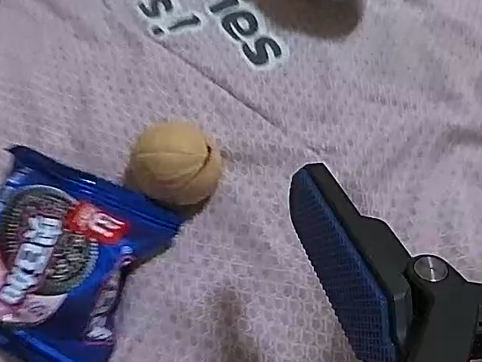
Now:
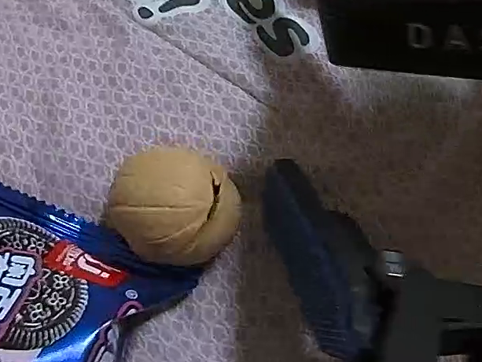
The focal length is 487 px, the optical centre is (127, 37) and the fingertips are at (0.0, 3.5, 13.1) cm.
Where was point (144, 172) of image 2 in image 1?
[156, 131]
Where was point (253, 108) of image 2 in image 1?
[231, 103]
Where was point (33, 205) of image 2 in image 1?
[61, 171]
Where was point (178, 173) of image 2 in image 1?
[181, 133]
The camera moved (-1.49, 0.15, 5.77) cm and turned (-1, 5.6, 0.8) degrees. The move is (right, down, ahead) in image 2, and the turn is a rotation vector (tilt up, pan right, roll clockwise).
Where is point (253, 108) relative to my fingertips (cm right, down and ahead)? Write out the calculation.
Same point in image 1: (231, 103)
Lens distortion: small
With the camera's turn undone = (231, 103) rotated by (1, -5.6, -0.8) degrees = (183, 92)
Parallax in x = 183 − 253 = -70 px
Pixels from centre = 183 − 127 = 56 px
Depth = (focal length × move right − pixels from centre × move ahead) / parallax = (487 × (-1.49) − 56 × 5.77) / (-70) = (-725.63 − 323.12) / (-70) = -1048.75 / (-70) = 15.0 cm
Right of the camera ≈ 4.0 cm
Down from the camera ≈ 2.3 cm
Offset = (right, down, depth) − fingertips = (4.0, 2.3, 15.0) − (0.0, 3.5, 13.1) = (4.0, -1.2, 1.9) cm
Between the fingers? no
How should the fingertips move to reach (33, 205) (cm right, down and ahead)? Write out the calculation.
Same point in image 1: (61, 171)
Lens distortion: too large to triangulate
Estimated depth ≈ 11.2 cm
Right of the camera ≈ -2.3 cm
Down from the camera ≈ 4.1 cm
Offset = (right, down, depth) − fingertips = (-2.3, 4.1, 11.2) − (0.0, 3.5, 13.1) = (-2.3, 0.6, -1.9) cm
Between the fingers? maybe
